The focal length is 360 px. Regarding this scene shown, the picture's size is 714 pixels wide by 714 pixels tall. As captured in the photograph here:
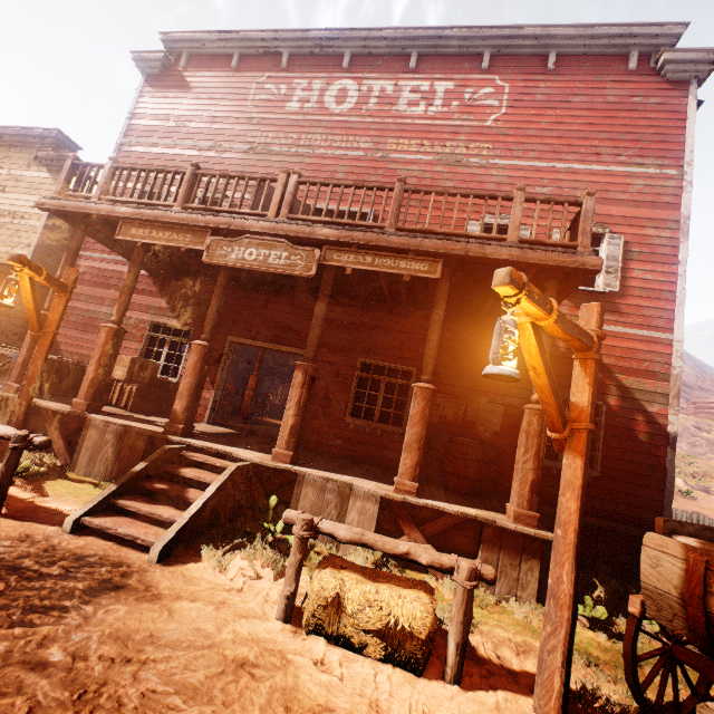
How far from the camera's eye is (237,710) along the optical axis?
2.23 m

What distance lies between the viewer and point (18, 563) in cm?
325

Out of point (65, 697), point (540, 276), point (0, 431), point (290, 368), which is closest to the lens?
point (65, 697)

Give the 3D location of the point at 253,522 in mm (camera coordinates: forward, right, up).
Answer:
(5473, -1582, -2540)

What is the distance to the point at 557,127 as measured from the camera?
9.07 metres

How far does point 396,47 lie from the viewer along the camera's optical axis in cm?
1031

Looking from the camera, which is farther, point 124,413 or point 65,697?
point 124,413

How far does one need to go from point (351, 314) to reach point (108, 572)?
6749 mm

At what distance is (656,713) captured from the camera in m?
2.85

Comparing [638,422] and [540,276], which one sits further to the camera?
[638,422]

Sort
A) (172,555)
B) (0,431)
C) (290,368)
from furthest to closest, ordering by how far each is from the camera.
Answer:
(290,368)
(0,431)
(172,555)

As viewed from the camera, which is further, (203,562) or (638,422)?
(638,422)

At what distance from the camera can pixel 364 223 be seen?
591 centimetres

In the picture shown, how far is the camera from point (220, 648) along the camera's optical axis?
273cm

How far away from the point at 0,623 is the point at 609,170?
485 inches

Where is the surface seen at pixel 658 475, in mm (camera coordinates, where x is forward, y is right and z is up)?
(7121, 6020, -2370)

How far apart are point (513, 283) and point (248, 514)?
5302 mm

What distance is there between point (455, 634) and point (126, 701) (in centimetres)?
234

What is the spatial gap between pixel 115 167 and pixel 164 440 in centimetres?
555

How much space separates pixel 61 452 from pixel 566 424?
25.6ft

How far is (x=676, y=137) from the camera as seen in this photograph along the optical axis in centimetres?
850

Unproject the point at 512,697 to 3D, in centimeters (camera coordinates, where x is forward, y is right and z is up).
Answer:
(285, 124, -272)

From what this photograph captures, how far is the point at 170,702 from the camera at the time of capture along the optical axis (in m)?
2.18
